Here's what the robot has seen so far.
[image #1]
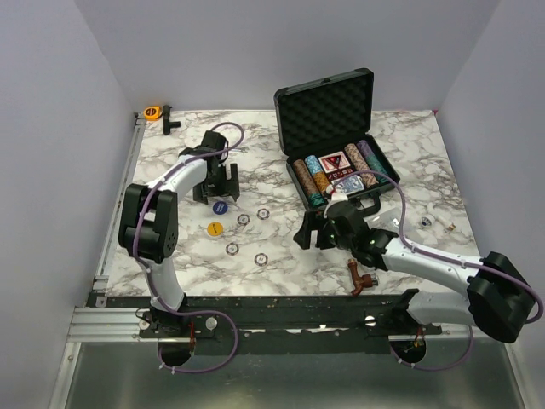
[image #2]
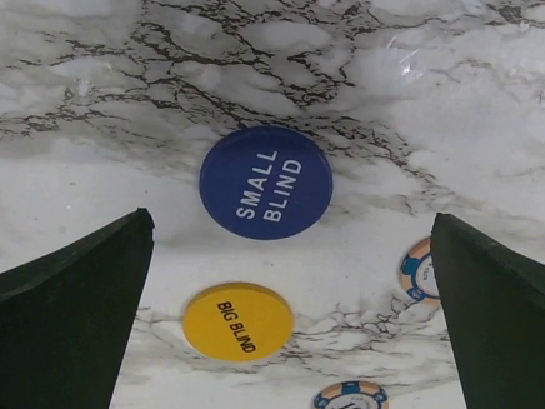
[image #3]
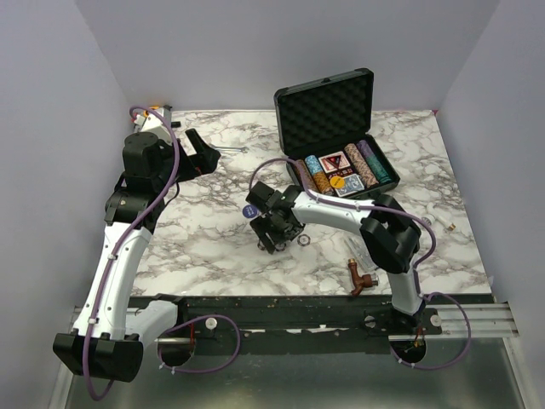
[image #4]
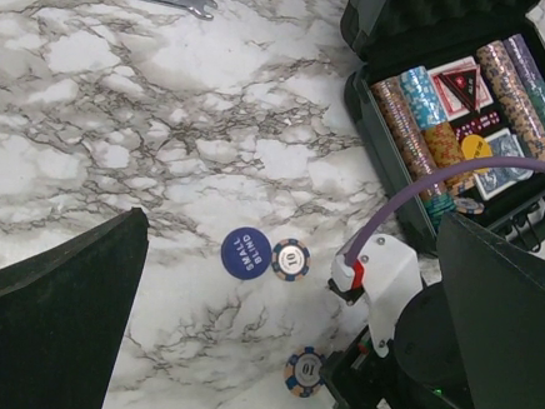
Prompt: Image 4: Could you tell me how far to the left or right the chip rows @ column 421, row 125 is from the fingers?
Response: 12.8cm right.

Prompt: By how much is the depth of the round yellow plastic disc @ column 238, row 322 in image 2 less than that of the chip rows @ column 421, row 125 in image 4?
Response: 33.1cm.

